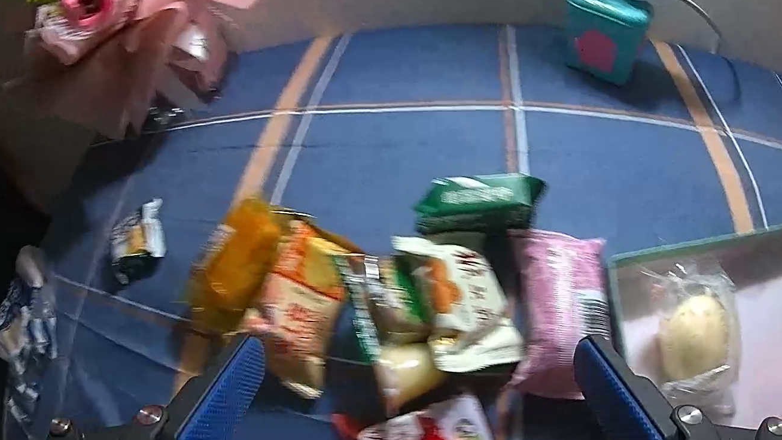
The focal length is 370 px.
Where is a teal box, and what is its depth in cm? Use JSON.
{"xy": [605, 27], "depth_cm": 26.8}
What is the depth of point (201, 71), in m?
0.366
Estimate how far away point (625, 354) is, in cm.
17.5
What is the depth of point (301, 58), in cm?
40.4
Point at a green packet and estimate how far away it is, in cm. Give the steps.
Position in the image: (489, 202)
Edge pixels: (413, 207), (537, 199)
Span in the image = sqrt((537 - 413)**2 + (207 - 199)**2) = 124 px
Actual span ~ 7.7 cm
Depth = focal length * actual span / span in the image = 370 * 7.7 / 124 = 23.0 cm
